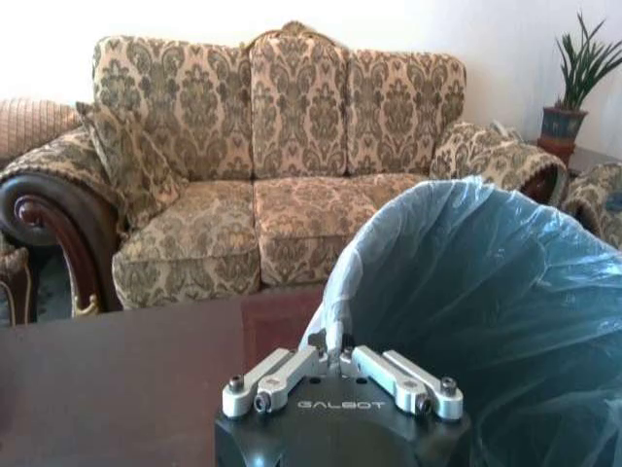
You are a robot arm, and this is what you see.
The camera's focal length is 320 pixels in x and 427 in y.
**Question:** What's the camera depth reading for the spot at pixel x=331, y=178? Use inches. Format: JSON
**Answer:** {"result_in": 69.5}

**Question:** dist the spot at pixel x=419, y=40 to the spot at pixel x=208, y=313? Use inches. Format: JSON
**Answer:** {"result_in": 76.6}

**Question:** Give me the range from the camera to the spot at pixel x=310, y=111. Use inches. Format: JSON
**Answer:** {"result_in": 68.8}

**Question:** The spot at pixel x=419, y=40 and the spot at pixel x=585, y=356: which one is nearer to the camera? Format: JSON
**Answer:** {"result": "spot at pixel x=585, y=356"}

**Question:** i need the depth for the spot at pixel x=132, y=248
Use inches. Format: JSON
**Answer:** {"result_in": 46.1}

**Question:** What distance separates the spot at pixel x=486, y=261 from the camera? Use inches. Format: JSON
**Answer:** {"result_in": 10.1}

